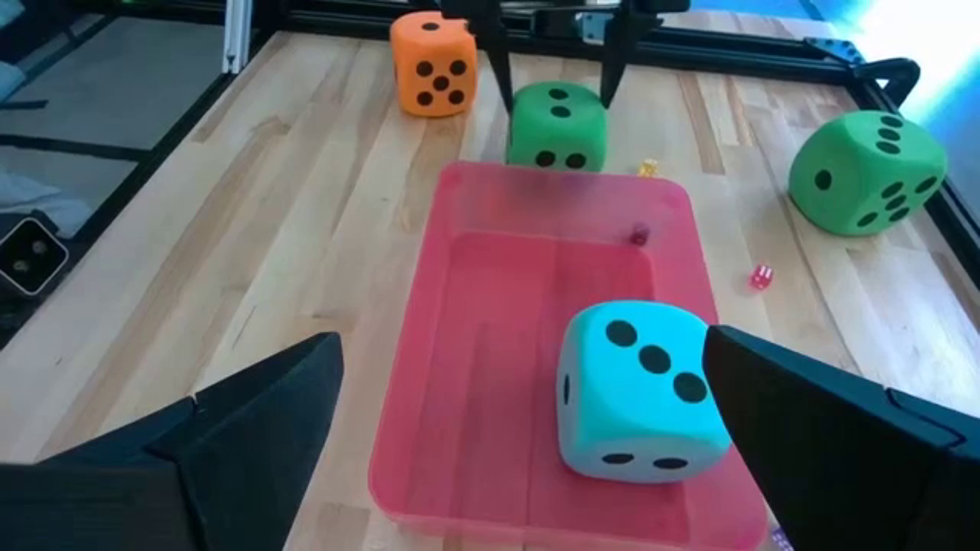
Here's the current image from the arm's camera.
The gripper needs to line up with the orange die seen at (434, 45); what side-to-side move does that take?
left 2.5 inches
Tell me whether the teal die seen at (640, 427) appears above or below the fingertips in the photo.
below
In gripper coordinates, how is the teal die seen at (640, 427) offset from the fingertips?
right 2.5 inches / down 3.8 inches / forward 4.0 inches
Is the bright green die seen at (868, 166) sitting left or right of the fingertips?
right
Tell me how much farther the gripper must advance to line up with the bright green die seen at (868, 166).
approx. 11.8 inches
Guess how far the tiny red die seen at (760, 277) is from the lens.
approx. 15.5 inches
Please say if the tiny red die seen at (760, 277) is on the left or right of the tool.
right
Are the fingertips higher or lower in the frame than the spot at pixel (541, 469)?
higher
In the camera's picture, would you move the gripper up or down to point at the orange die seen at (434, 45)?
up
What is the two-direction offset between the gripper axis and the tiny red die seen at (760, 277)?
right 8.1 inches / down 3.4 inches
